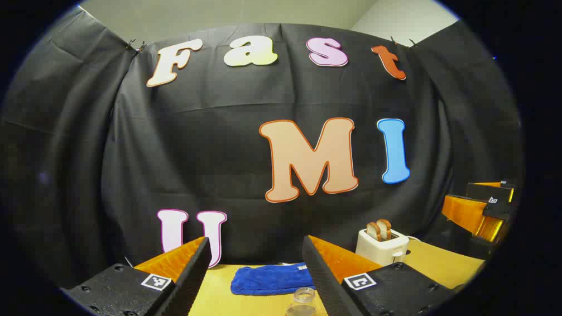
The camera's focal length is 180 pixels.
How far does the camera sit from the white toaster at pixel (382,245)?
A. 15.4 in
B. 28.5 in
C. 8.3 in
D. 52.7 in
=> A
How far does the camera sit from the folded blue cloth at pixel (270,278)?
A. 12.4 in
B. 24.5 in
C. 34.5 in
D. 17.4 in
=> D
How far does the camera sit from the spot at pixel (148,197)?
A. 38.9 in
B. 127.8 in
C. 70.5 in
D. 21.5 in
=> D
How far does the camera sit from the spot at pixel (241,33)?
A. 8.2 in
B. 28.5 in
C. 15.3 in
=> B
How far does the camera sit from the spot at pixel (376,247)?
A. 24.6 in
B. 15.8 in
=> B
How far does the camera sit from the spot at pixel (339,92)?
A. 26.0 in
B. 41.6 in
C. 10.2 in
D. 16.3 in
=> A
